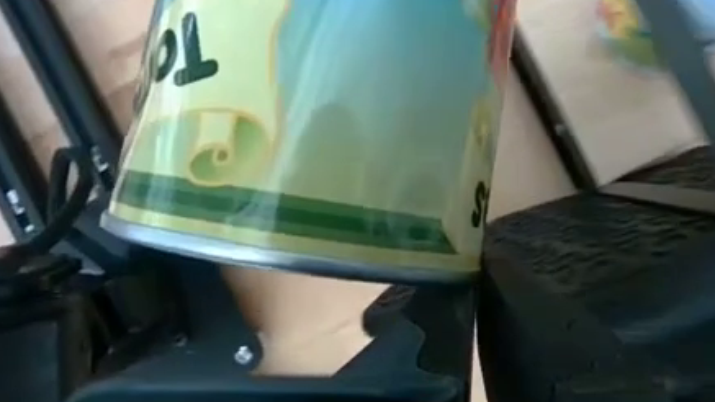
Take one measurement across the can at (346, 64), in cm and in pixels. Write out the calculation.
Physical size ≈ 5.9 cm
Edge pixels: (148, 39), (503, 84)
Size in pixels = √((503 − 148)² + (84 − 39)²) = 358 px
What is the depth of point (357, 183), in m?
0.077
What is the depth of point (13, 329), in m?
0.166
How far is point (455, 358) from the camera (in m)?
0.062
